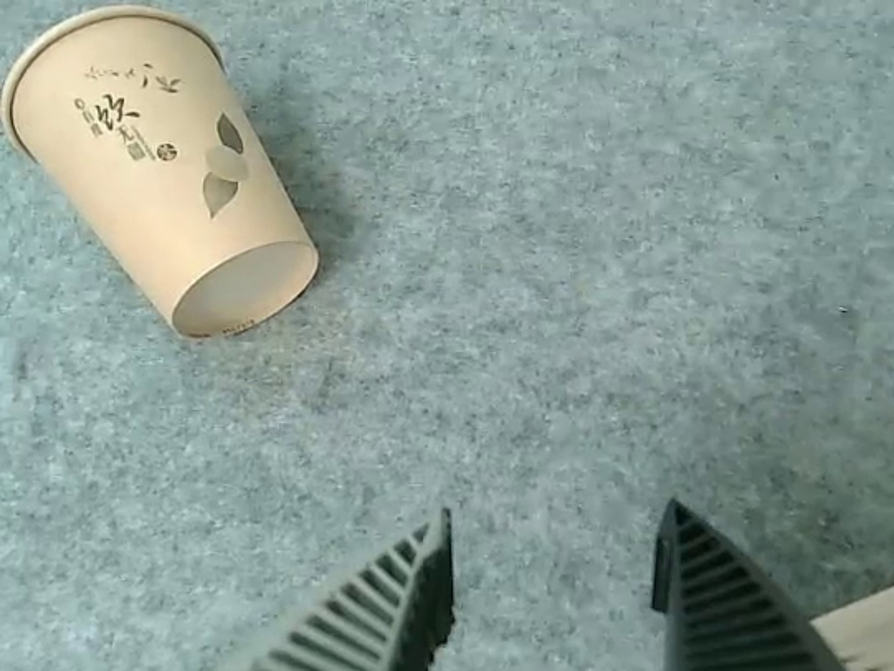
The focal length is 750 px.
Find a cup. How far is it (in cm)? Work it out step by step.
Pixel: (159, 166)
Endpoints: (95, 229), (240, 106)
Size in pixels = sqrt((240 - 95)**2 + (229 - 106)**2) = 190 px
Physical size ~ 6.1 cm
Distance from the camera = focal length * physical size / size in pixels = 750 * 6.1 / 190 = 24.1 cm
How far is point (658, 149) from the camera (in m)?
0.274
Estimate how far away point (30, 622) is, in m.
0.245
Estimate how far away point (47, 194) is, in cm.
26.6
